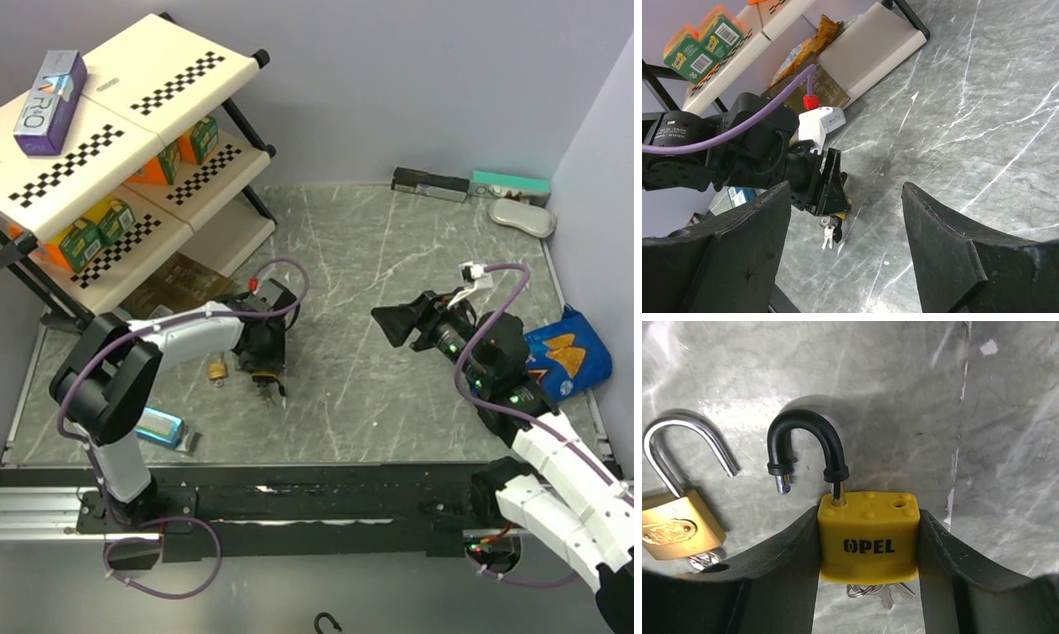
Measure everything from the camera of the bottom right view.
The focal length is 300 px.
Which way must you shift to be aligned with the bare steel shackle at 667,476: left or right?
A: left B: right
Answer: A
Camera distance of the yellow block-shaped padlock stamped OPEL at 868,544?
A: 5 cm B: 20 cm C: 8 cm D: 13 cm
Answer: D
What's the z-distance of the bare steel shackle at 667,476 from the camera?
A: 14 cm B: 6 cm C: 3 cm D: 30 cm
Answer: A
